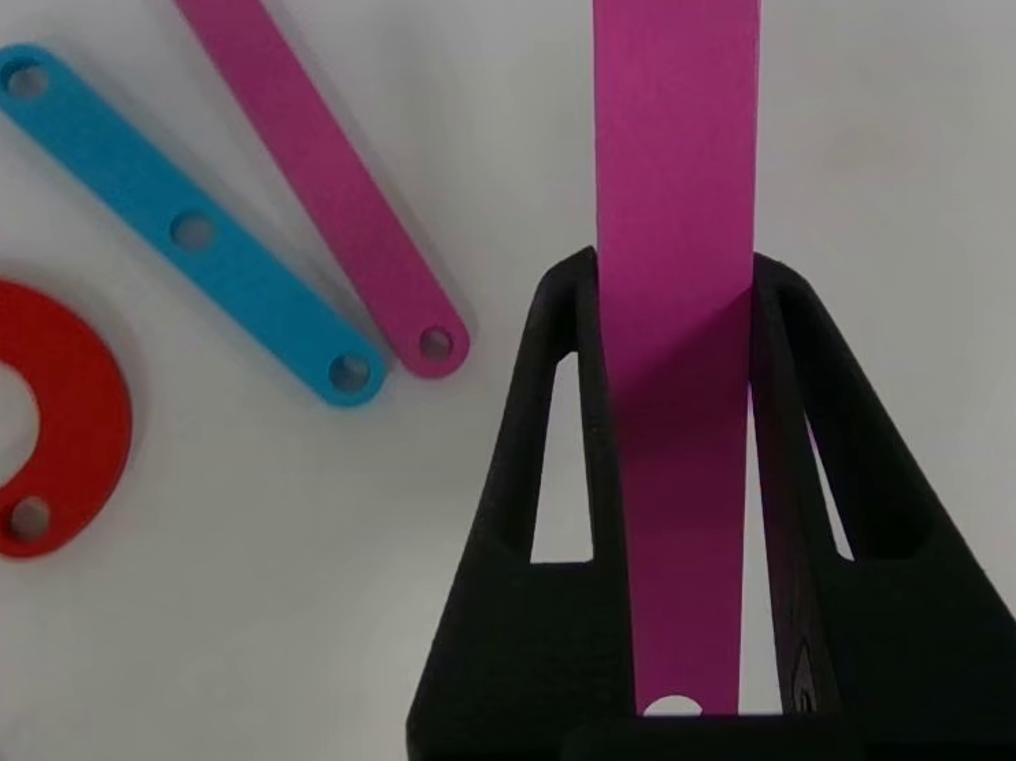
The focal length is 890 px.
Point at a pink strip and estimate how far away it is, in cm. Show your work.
Pixel: (230, 22)
Edges: (283, 171), (344, 133)
Size in pixels = sqrt((344 - 283)^2 + (171 - 133)^2) = 72 px
True size: about 1.8 cm
Depth = focal length * true size / size in pixels = 890 * 1.8 / 72 = 22.2 cm
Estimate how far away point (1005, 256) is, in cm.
28.9
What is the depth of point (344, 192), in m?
0.225
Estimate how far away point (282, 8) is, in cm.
23.7
